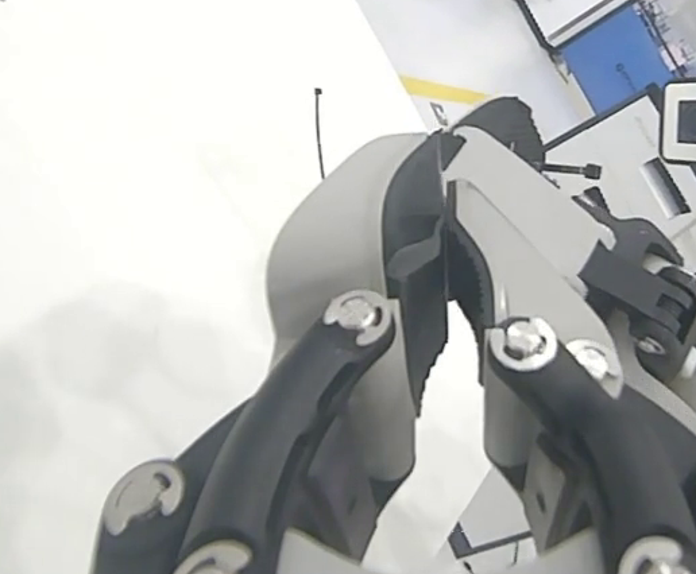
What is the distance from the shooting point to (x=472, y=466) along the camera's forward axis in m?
0.45

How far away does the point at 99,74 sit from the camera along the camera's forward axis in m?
0.33

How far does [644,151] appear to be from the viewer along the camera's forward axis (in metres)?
0.95

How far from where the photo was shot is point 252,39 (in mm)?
454

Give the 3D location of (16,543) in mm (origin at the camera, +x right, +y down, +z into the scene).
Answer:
(-105, 81, 233)

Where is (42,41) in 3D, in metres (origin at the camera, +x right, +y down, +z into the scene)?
(-0.151, -0.123, 0.312)

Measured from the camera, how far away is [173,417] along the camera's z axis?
0.963 feet

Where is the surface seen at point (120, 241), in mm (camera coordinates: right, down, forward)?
(-105, -23, 305)

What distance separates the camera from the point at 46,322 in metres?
0.27

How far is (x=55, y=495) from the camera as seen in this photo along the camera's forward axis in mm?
247

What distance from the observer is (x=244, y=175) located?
390mm

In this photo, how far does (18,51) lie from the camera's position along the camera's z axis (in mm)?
299
